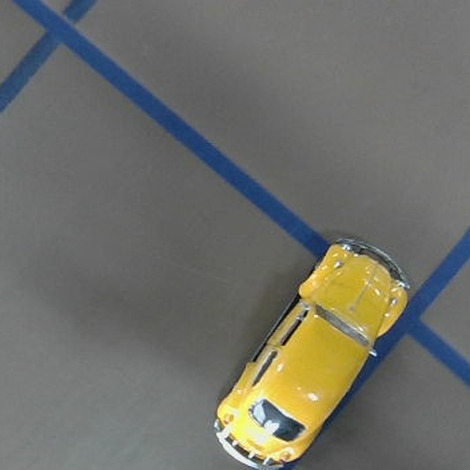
true width of the car (cm): 4.7
longest extent of the car (cm): 13.4
